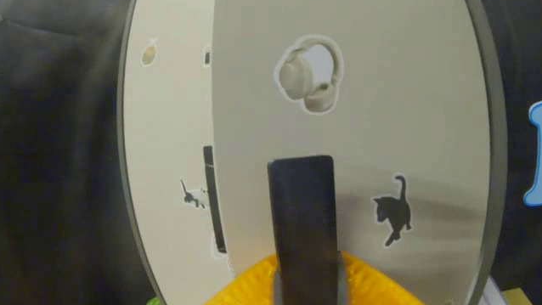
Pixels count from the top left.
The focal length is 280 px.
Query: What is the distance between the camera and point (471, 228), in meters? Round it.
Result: 0.13
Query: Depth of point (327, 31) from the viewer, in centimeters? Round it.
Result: 12
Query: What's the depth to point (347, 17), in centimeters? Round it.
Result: 12
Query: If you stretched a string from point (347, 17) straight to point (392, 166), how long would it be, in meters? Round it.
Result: 0.09
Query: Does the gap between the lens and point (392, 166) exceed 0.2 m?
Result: no
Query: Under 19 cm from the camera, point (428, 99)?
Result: yes
